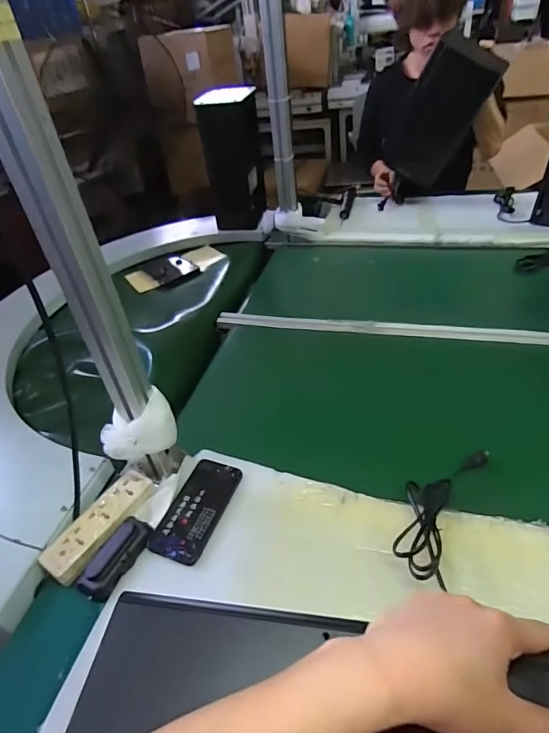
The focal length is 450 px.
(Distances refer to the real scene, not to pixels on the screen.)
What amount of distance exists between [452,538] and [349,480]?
0.814ft

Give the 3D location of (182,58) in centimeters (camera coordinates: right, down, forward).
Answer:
(-47.3, -157.8, 230.4)

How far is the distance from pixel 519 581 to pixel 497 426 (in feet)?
0.817

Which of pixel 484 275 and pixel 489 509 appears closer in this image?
pixel 489 509

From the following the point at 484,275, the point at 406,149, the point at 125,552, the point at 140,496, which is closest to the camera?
the point at 125,552

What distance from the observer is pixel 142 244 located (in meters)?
1.419

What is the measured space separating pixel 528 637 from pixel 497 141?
1625mm

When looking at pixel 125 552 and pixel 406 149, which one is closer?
pixel 125 552

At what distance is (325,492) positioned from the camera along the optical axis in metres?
0.645

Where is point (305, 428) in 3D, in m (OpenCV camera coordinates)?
(0.058, 0.117, 0.847)

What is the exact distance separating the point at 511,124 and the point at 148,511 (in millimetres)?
2530

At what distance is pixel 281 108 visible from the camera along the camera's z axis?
45.64 inches

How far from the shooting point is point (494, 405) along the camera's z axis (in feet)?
2.351

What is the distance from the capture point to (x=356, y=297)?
135.4 centimetres

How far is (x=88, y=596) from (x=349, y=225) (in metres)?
1.208

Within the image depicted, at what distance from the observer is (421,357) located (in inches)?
31.37

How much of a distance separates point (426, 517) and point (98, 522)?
448 mm

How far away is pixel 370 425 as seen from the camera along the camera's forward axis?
0.826m

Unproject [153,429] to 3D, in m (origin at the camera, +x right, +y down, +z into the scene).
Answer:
(-0.170, 0.089, 0.630)

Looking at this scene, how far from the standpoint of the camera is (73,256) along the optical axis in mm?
470

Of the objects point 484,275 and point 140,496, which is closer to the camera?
point 140,496

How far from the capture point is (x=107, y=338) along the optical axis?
53.9 cm

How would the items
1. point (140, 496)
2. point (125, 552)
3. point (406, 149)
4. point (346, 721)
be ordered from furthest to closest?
point (406, 149) → point (140, 496) → point (125, 552) → point (346, 721)
